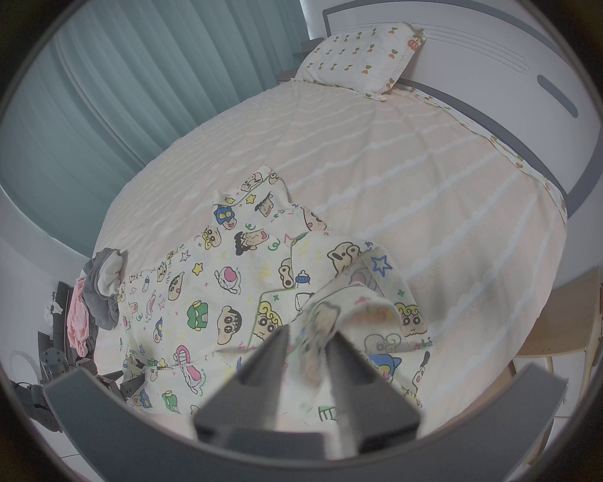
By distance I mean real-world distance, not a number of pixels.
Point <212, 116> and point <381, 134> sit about 1.34 metres from each other.
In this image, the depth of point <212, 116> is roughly 0.98 metres.
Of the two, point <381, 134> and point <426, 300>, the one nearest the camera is point <426, 300>.
